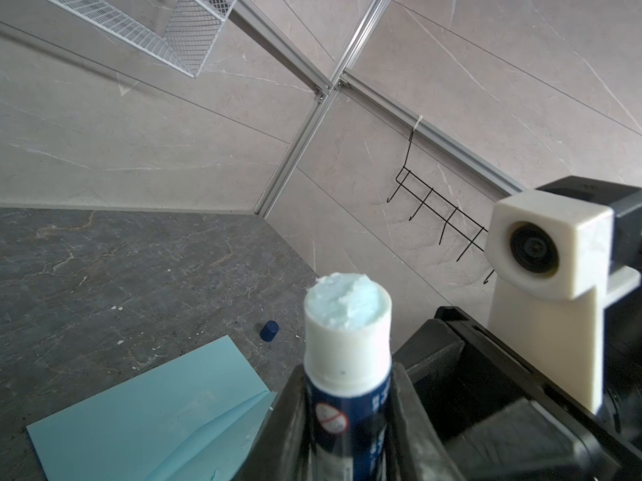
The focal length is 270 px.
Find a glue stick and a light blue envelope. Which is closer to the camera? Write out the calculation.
Glue stick: pixel (348, 360), depth ≈ 6.7 cm
Light blue envelope: pixel (168, 429), depth ≈ 29.8 cm
Compare the depths: 6.7 < 29.8
Closer: glue stick
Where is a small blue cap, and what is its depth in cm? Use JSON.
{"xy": [270, 330], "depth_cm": 47.5}
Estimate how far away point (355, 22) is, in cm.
73.7
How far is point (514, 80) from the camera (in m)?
0.624
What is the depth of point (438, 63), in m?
0.690
